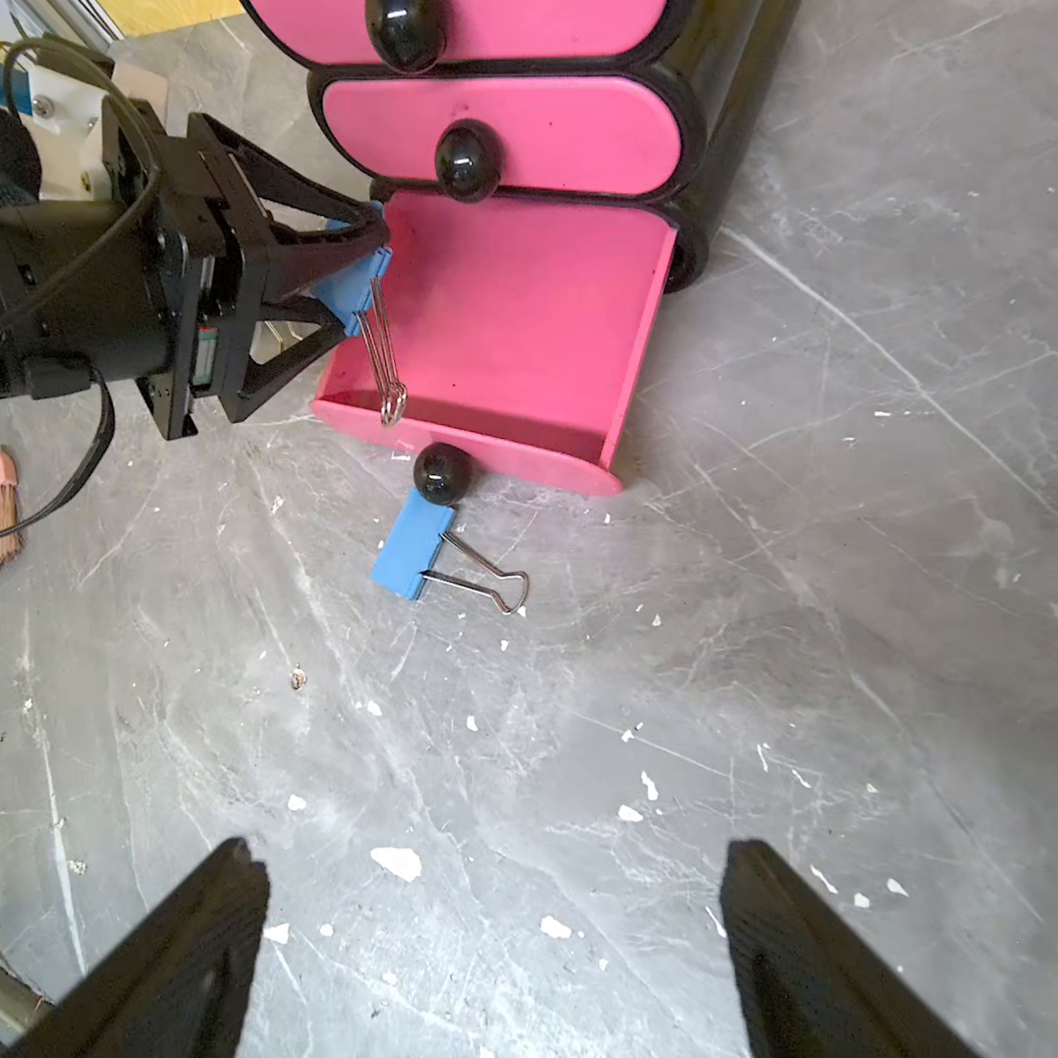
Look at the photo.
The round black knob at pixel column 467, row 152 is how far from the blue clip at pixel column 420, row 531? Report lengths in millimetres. 166
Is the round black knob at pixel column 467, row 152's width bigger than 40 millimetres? nope
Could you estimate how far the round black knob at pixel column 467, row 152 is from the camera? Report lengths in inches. 10.1
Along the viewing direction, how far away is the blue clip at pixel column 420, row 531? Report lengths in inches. 12.5
